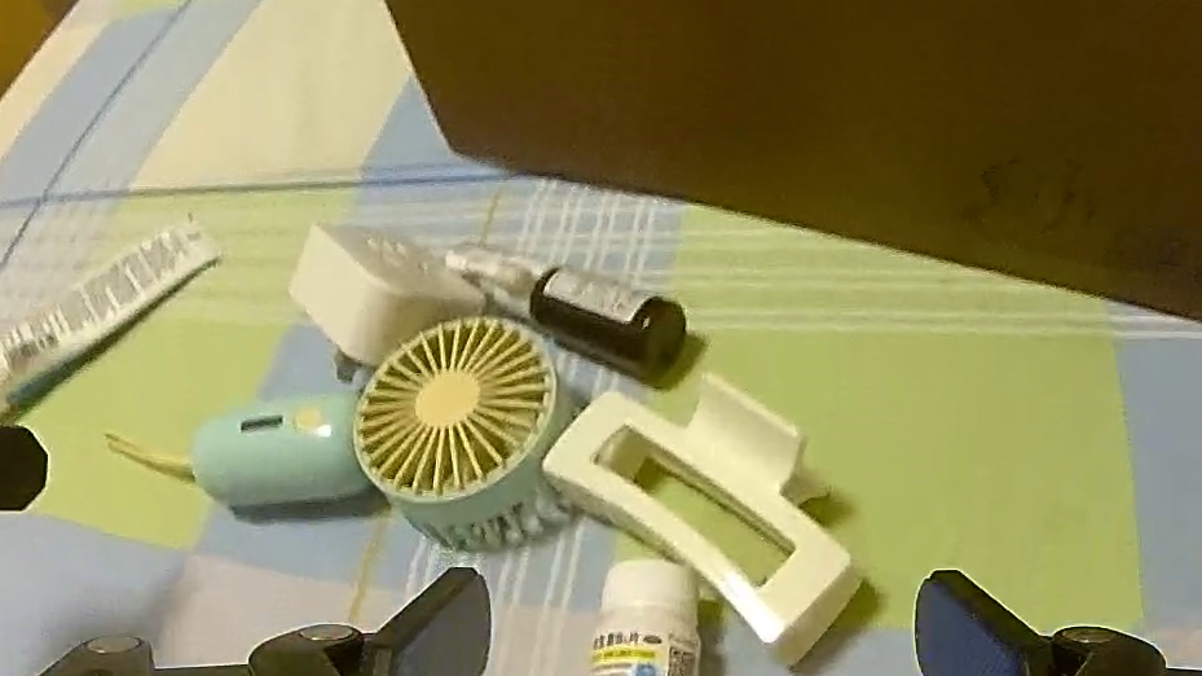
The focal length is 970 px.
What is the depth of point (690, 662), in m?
0.228
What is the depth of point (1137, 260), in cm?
27.6
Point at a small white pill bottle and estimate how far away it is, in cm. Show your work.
Pixel: (642, 655)
Endpoints: (590, 655), (698, 666)
Apparent span = sqrt((698 - 590)^2 + (666 - 655)^2) = 109 px
Physical span ≈ 2.6 cm
Depth = focal length * physical span / apparent span = 970 * 2.6 / 109 = 23.1 cm
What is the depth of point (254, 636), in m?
0.269
